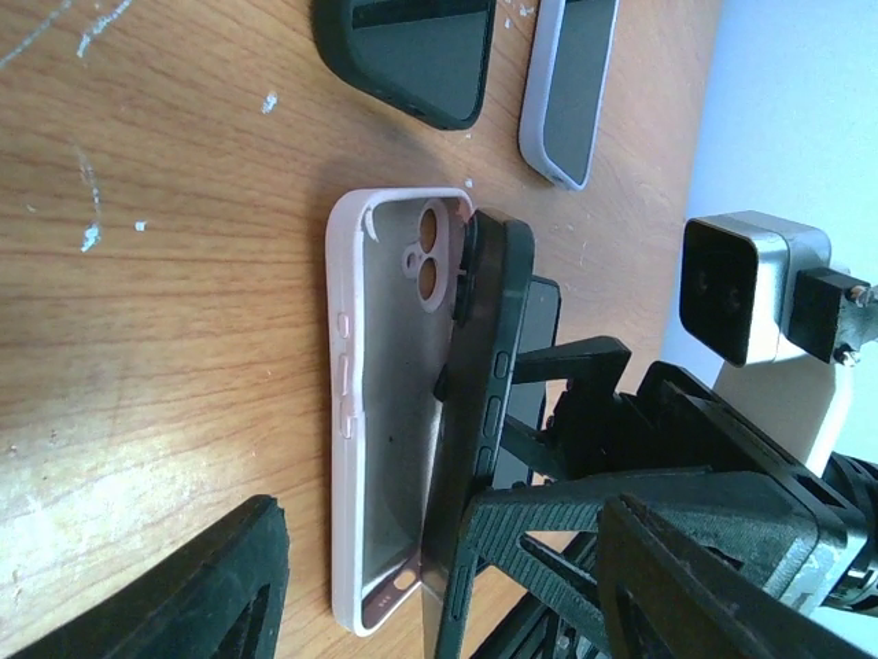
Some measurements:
How far are the fingers' ends from the white case @ (x=364, y=218)?
(A) 0.083 meters
(B) 0.054 meters
(C) 0.035 meters
(D) 0.022 meters
(A) 0.083 meters
